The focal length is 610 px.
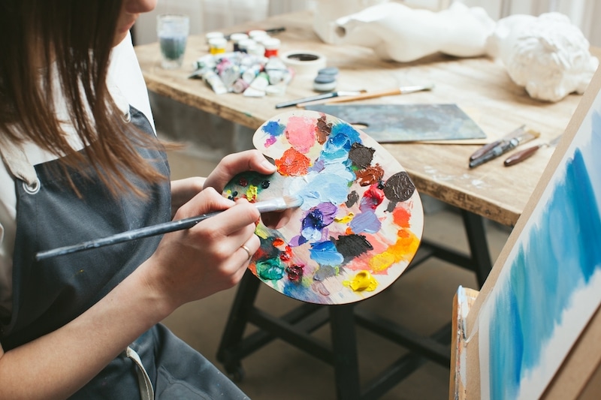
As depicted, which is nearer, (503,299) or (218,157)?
(503,299)

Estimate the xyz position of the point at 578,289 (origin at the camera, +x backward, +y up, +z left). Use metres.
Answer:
(-0.53, -0.08, -0.24)

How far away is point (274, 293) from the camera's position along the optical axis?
2.21 metres

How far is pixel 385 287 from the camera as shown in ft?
2.74

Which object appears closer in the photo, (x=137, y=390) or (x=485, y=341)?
(x=485, y=341)

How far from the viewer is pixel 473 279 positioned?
2.29m

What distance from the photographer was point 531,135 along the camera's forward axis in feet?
4.15

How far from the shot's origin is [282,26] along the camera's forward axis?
208 cm

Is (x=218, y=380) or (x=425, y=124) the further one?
(x=425, y=124)

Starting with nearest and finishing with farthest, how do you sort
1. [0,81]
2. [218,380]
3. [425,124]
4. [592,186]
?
[592,186] < [0,81] < [218,380] < [425,124]

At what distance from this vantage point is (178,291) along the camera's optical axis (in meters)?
0.80

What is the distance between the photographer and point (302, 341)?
5.31ft

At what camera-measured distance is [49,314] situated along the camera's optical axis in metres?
0.83

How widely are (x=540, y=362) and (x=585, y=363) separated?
71 mm

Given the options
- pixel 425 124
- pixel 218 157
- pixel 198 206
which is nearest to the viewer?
pixel 198 206

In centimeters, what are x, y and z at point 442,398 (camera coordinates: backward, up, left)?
(-172, -56, -40)

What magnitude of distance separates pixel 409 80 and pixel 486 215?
65cm

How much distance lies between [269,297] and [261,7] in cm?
143

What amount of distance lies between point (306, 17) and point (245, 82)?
2.67 feet

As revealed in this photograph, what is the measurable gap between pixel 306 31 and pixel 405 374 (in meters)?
1.13

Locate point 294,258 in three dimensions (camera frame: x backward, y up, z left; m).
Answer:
(-0.87, -0.08, 0.01)

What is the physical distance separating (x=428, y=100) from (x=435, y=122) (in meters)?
0.16

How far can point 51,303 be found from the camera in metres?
0.81
